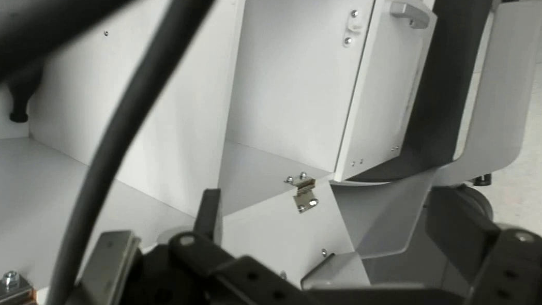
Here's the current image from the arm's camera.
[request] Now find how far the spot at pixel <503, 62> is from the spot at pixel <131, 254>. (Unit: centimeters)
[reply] 55.3 centimeters
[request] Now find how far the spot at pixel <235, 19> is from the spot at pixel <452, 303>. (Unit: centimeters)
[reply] 21.5 centimeters
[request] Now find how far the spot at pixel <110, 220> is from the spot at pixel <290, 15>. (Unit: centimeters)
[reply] 35.7 centimeters
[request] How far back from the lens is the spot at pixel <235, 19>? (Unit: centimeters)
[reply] 25.4 centimeters
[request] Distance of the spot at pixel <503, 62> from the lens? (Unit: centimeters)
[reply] 51.3 centimeters
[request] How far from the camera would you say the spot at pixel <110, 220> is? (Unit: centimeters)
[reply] 28.9 centimeters
